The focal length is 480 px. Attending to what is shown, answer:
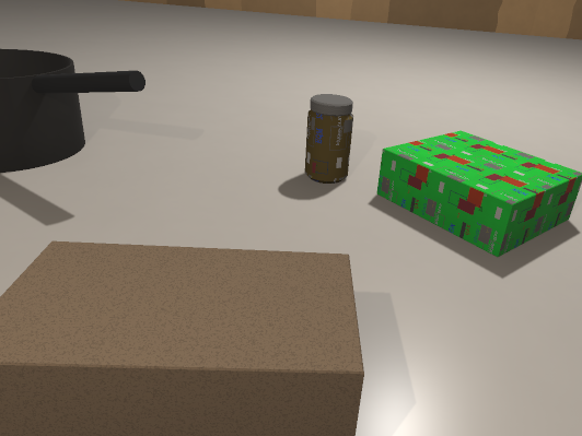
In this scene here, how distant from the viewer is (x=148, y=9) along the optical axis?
7.852 ft

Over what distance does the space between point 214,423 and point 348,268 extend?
0.115 metres

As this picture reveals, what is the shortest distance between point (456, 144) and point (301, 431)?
486 mm

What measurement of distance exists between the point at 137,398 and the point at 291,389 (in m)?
0.071

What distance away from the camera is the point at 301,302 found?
0.263 metres

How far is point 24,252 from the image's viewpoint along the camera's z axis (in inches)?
18.82

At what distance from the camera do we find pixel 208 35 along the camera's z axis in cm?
177.2

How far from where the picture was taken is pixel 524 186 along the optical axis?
0.507 m

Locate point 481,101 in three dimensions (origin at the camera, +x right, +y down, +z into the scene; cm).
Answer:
(46.0, -28.2, 112.3)

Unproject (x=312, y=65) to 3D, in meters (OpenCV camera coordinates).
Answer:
(0.064, -0.443, 1.397)

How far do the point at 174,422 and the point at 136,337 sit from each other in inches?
1.78

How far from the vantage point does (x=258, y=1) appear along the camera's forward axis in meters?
2.611

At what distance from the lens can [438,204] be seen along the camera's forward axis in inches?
21.44

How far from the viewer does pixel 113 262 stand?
292 millimetres

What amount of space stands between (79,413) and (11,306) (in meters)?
0.066

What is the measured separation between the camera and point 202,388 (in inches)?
8.85

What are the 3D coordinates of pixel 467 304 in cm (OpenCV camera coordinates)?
(16.1, 7.9, 42.3)
